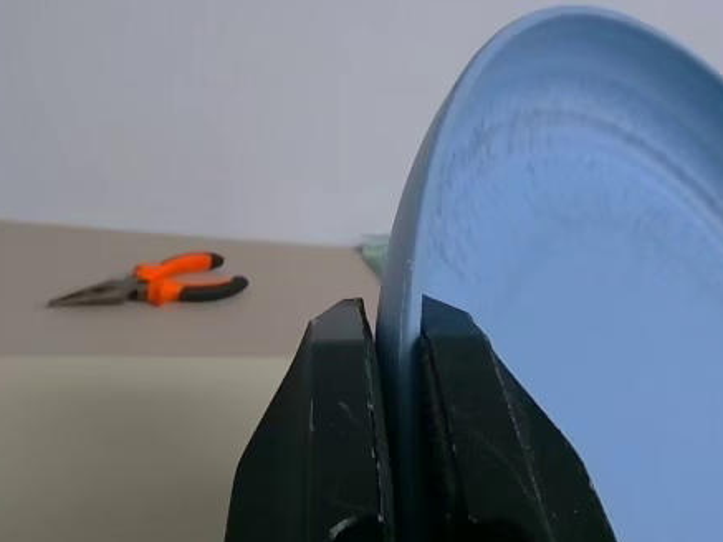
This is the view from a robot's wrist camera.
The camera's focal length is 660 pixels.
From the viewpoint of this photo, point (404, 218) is 9.4 cm away.
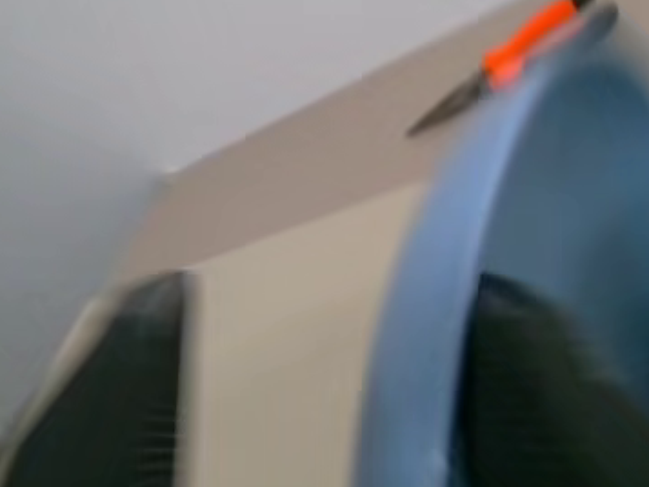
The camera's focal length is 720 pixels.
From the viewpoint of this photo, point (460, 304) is 8.2 cm away.
